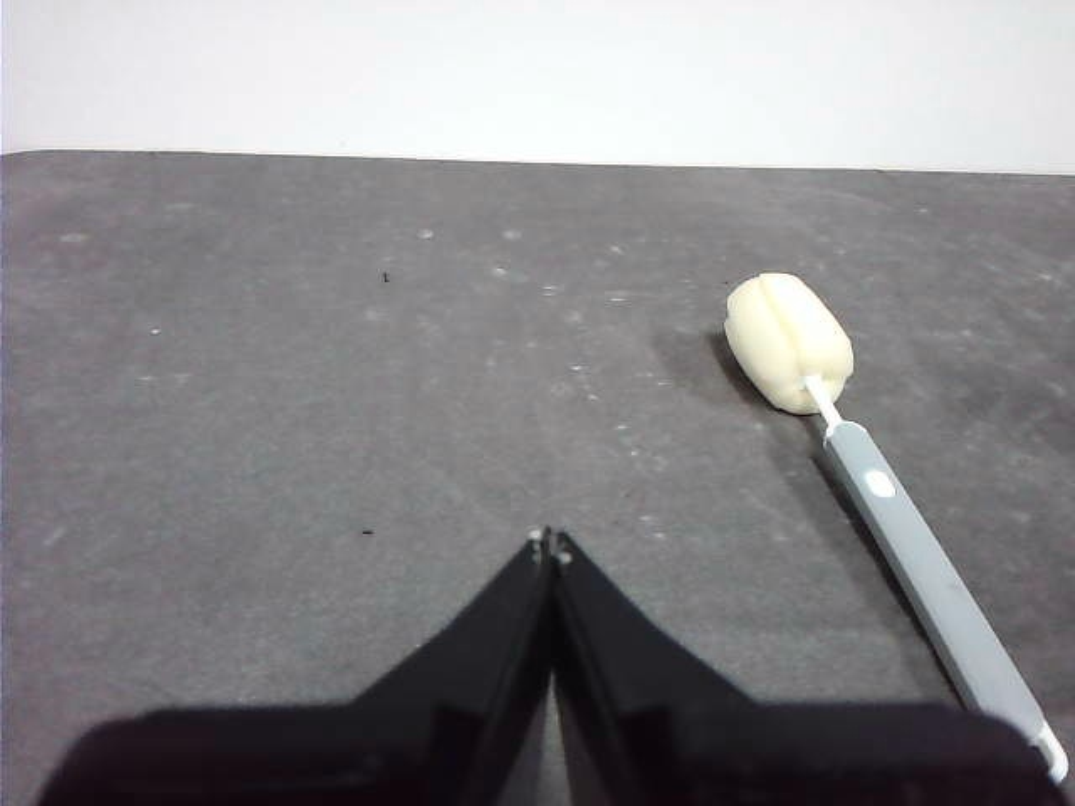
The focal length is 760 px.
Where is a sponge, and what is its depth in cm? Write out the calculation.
Location: (781, 331)
Endpoints: (745, 372), (830, 312)
Size in the image = sqrt((830 - 745)^2 + (372 - 312)^2) = 104 px
Physical size ≈ 5.3 cm
Depth = focal length * physical size / size in the image = 760 * 5.3 / 104 = 38.7 cm
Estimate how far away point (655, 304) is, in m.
0.498
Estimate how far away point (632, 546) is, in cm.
30.5
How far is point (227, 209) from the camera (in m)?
0.579
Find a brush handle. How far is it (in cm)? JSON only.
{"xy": [983, 672], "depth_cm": 25.0}
